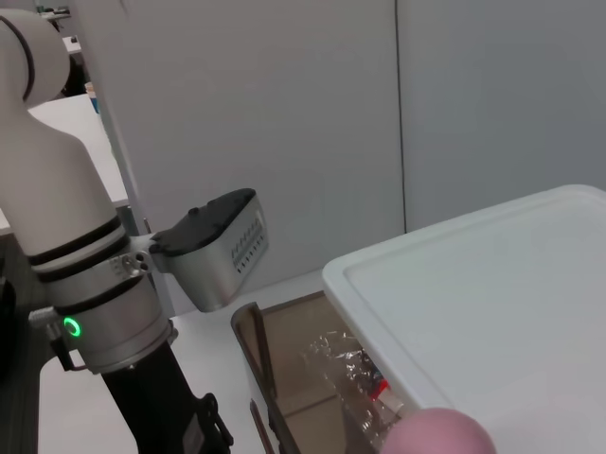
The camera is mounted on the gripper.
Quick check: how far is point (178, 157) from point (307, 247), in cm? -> roughly 28.0 centimetres
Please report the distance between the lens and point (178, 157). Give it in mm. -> roughly 790 millimetres
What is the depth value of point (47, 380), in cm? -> roughly 72.5 centimetres
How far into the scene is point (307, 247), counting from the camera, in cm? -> roughly 96.3 centimetres
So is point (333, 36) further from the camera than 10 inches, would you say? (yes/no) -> yes
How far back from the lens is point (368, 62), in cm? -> roughly 83.8 centimetres
